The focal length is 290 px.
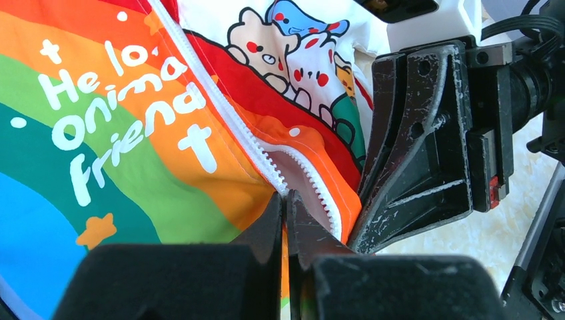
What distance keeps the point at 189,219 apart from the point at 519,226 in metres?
0.37

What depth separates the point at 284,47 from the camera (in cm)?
26.3

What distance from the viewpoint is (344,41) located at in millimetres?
269

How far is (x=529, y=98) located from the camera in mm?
176

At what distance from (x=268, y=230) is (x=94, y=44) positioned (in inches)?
8.64

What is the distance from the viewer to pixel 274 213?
11.1 cm

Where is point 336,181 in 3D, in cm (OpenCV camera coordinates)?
(2.9, 1.2, 16.6)

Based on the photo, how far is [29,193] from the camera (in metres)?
0.18

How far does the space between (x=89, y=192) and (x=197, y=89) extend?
10.5cm

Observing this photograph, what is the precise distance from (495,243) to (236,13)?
0.36m

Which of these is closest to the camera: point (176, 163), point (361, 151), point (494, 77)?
point (494, 77)

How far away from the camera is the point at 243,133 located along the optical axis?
6.63 inches

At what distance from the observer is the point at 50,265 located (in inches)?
7.04

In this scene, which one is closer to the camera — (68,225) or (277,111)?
(68,225)

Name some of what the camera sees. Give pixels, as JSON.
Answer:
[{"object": "zipper", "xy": [230, 117]}]

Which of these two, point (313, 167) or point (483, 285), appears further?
point (313, 167)

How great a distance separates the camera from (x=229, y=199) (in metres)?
0.21

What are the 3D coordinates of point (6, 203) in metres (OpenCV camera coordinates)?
(-0.176, 0.027, 0.178)
